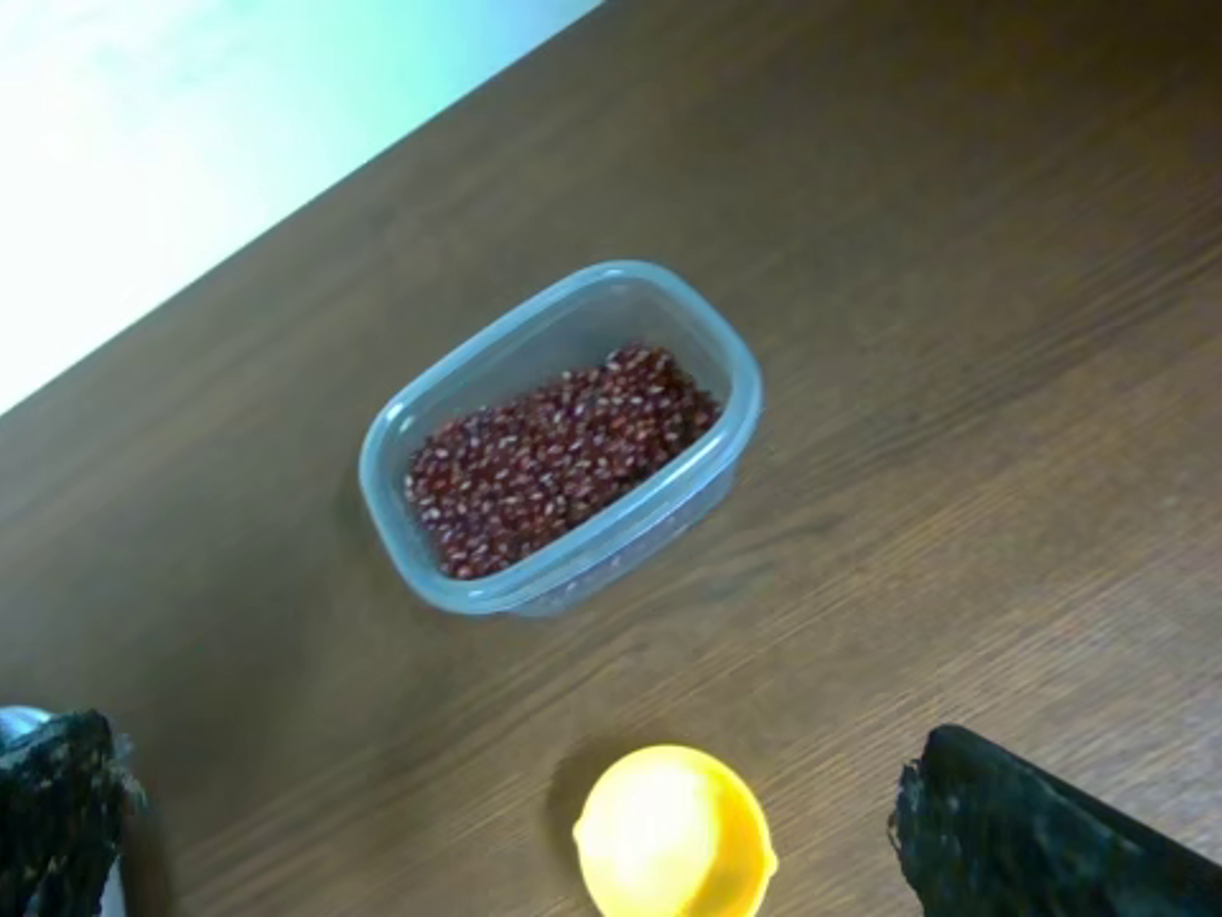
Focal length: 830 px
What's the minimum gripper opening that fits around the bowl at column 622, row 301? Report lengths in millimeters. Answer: roughly 161 millimeters
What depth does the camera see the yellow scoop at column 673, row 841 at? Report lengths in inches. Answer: About 11.4 inches from the camera.
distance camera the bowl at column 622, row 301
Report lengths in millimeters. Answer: About 366 millimeters.
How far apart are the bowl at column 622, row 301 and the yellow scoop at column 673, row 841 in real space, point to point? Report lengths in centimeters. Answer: The distance is about 21.8 centimeters.
